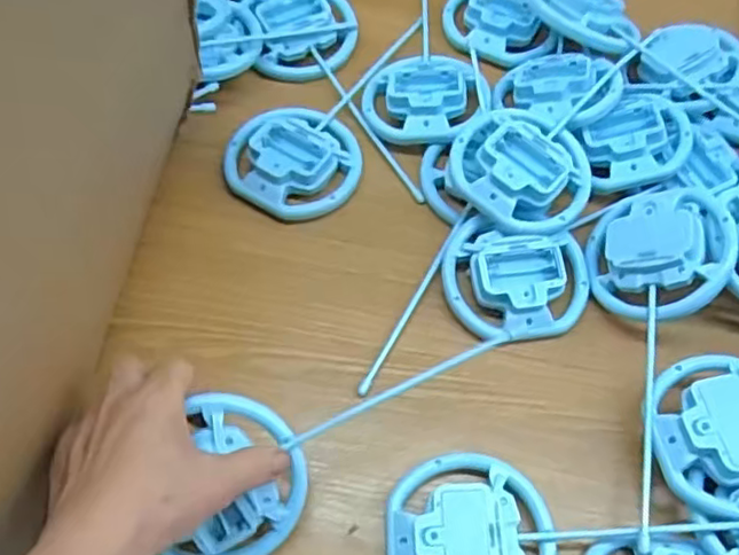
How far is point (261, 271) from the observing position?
0.554 m

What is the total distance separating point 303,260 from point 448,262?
4.42 inches

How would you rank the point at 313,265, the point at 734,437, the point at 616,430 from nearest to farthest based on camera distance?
the point at 734,437 → the point at 616,430 → the point at 313,265

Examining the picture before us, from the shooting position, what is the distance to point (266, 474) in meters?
0.409

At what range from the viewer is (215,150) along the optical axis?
23.50 inches

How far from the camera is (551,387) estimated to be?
509 mm

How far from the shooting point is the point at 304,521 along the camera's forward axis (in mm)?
457

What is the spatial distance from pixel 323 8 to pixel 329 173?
17.4 cm

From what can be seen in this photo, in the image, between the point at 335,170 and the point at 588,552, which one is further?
the point at 335,170

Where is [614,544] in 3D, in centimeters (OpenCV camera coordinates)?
(15.1, 16.4, 44.4)

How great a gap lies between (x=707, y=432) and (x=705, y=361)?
0.059 meters

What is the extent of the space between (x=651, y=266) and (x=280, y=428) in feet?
0.891

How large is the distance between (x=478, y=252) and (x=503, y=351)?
0.238ft

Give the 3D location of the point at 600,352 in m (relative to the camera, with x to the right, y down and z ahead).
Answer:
(0.167, 0.054, 0.523)

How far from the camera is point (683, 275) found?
0.486 m

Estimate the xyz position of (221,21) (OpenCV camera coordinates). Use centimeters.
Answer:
(-12.4, -21.5, 62.3)

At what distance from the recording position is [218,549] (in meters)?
0.416

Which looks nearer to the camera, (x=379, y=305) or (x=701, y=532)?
(x=701, y=532)

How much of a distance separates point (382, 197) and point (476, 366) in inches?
6.27

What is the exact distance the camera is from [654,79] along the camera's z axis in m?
0.623

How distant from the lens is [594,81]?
0.590 m

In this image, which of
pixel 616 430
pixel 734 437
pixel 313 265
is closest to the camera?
pixel 734 437

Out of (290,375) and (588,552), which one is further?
(290,375)
